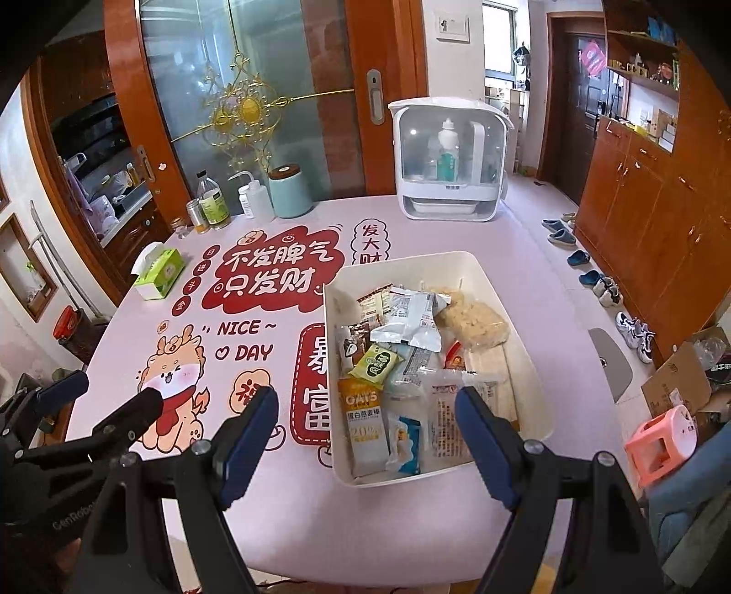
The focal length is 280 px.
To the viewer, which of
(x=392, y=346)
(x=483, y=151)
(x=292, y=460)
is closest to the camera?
(x=292, y=460)

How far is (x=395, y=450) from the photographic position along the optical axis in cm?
29.5

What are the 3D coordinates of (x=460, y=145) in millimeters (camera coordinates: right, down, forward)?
(213, -382, 522)

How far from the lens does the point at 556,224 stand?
1799mm

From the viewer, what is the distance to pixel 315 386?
39.8 cm

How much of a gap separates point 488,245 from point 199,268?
28.22 inches

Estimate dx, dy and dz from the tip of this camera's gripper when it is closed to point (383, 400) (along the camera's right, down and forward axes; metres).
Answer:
(0.021, 0.074, 0.216)

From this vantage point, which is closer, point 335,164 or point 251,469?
point 251,469

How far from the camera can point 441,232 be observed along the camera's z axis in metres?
0.618

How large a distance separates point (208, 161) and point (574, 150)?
3143 millimetres

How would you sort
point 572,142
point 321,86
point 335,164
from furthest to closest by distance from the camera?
point 572,142 > point 335,164 > point 321,86

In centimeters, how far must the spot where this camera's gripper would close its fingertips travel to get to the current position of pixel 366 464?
22.4

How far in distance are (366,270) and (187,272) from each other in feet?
1.704

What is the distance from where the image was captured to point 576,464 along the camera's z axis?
6.5cm

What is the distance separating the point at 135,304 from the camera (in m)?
0.583

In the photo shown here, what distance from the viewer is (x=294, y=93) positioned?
0.565m

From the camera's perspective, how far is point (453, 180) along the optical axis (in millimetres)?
570

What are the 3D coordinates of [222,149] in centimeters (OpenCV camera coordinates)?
(-44.2, -50.9, 66.8)

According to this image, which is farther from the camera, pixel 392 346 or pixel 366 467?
pixel 392 346

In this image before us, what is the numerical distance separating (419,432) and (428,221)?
0.505 meters

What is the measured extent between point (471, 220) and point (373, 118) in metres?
0.377

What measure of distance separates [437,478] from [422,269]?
315mm

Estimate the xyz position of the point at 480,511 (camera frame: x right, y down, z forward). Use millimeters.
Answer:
(139, 239, 257)

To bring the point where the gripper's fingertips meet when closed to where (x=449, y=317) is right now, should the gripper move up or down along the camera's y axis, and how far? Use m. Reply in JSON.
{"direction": "up", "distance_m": 0.032}

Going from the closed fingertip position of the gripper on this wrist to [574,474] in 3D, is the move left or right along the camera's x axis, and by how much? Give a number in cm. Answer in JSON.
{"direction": "right", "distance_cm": 6.7}

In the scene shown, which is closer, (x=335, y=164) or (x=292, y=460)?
(x=292, y=460)

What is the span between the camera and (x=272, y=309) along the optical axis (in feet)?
1.673
